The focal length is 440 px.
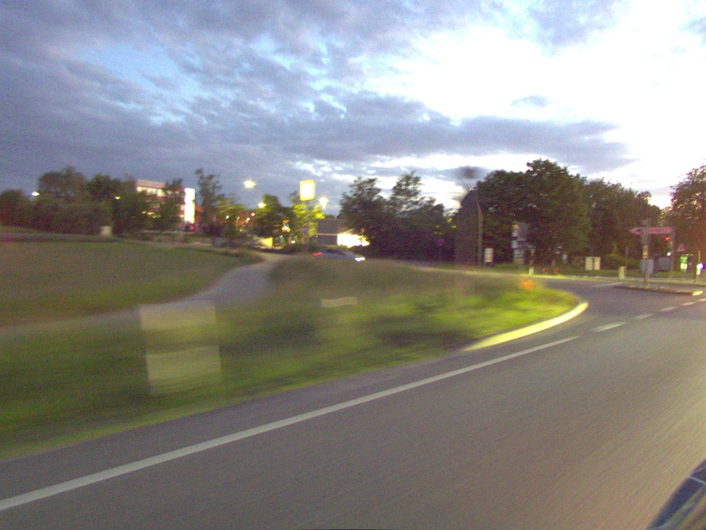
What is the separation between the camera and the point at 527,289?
14.6m

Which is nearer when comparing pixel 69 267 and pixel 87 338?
pixel 87 338

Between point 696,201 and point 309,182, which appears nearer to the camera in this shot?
point 309,182

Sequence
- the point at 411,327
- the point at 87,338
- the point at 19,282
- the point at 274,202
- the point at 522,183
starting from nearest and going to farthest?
the point at 87,338 < the point at 411,327 < the point at 19,282 < the point at 522,183 < the point at 274,202

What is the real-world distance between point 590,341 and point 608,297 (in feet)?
37.1

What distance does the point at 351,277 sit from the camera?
20.0 meters

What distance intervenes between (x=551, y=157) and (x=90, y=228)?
66.4 m

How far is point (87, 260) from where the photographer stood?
93.8 feet

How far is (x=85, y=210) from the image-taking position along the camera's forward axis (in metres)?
74.2

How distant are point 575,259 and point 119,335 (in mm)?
61640

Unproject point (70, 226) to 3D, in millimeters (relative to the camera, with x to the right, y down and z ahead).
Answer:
(-47418, -6254, 73076)

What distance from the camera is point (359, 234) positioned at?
2388 inches

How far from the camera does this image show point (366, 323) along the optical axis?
28.9 feet

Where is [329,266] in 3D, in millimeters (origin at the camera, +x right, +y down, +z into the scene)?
(-1334, 91, 25103)

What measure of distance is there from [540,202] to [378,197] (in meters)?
21.6

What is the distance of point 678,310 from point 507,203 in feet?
122

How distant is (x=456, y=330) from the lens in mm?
8146

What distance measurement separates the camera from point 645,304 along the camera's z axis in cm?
1543

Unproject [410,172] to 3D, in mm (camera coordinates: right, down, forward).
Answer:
(8825, -13613, 67127)

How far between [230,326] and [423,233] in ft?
197

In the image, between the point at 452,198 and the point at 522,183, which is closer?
the point at 452,198

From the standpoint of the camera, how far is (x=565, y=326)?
32.7ft

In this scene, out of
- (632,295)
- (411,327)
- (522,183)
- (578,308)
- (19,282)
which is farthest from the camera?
(522,183)
